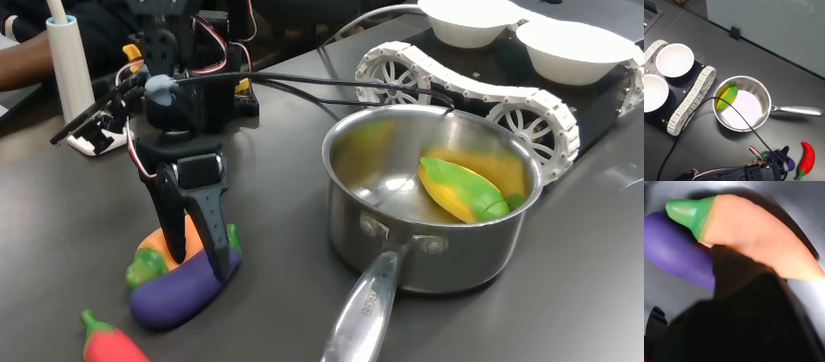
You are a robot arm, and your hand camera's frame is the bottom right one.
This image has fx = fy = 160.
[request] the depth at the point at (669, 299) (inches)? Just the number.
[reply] 8.1
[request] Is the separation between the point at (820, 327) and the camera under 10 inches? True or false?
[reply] true
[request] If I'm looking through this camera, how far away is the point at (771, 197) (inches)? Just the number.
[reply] 4.3
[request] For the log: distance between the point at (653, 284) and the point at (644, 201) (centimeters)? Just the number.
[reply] 11.2
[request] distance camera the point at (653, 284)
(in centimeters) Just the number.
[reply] 19.4
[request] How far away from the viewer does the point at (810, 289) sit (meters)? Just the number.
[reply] 0.158
